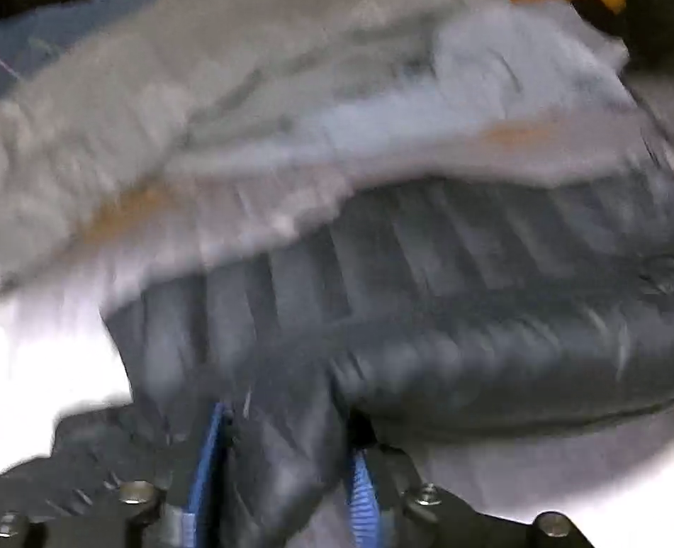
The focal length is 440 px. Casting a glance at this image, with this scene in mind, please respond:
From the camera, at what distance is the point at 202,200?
555 millimetres

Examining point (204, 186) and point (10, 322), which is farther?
point (204, 186)

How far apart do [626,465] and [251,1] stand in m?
0.865

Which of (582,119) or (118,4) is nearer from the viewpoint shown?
(582,119)

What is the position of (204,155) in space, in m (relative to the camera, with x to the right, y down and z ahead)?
(-0.196, -0.181, 0.621)

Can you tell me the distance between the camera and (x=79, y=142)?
563 mm

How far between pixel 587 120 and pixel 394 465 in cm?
76.1

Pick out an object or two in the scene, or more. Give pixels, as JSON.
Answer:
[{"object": "bed", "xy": [655, 522]}, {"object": "dark puffer jacket", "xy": [489, 320]}]

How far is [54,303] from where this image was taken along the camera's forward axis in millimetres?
408

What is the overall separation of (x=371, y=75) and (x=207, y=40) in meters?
0.284

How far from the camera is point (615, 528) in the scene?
172 mm

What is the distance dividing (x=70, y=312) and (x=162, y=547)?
40.9cm

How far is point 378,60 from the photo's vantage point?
2.384ft

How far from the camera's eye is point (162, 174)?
62.2cm

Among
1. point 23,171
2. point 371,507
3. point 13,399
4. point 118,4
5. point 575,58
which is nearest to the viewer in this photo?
point 371,507

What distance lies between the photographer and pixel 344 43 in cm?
69.9

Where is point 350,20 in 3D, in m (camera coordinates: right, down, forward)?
(0.038, -0.453, 0.689)

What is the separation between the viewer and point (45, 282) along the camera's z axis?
44.6 cm
